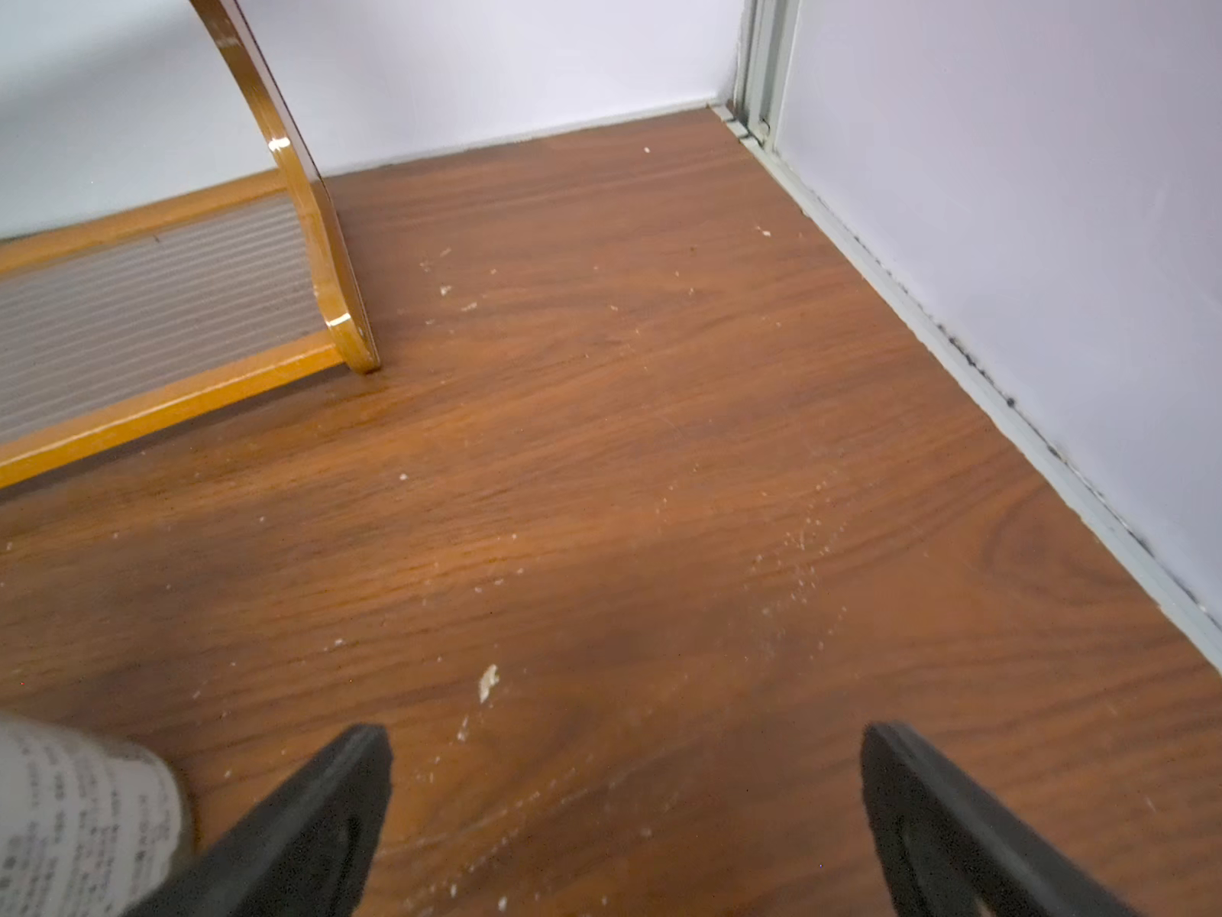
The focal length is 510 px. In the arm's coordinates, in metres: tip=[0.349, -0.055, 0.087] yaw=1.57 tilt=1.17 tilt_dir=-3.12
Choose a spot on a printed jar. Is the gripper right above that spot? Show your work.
Printed jar: pixel (5, 810)
Spot straight below the gripper: (610, 817)
Offset right in the picture ≈ -0.119 m
Offset up in the picture ≈ -0.008 m
Picture right, in the arm's axes = (cos(yaw), sin(yaw)) = (cos(1.57), sin(1.57)) = (0.001, 1.000)
Picture up, in the arm's axes = (-sin(yaw), cos(yaw)) = (-1.000, 0.001)
Move = offset right * picture right + offset up * picture up = -0.119 * (0.001, 1.000) + (-0.008) * (-1.000, 0.001) = (0.008, -0.119) m
Goal = tip + move = (0.349, -0.055) + (0.008, -0.119) = (0.357, -0.174) m
Distance to move = sqrt(0.008^2 + (-0.119)^2) = 0.119 m
Lined up (within 0.02 m)? 0.119 >= 0.02, so no
